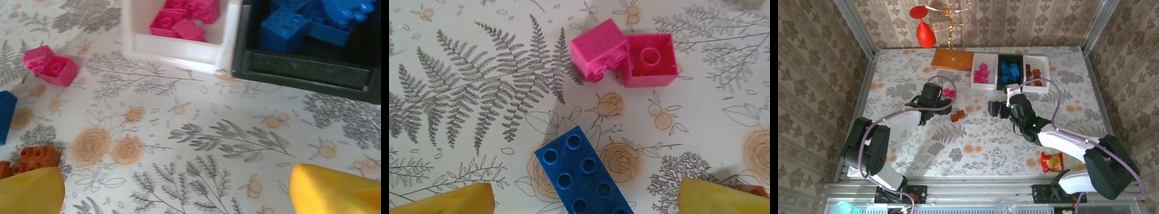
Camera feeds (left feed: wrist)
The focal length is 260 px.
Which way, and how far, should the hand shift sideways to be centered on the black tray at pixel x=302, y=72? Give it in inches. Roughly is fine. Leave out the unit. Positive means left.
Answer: -4
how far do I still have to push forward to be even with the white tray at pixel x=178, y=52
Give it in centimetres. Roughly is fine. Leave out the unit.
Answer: 17
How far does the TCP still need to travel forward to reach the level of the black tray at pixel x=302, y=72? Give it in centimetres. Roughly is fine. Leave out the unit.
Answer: 13
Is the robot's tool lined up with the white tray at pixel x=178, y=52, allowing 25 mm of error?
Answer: Yep
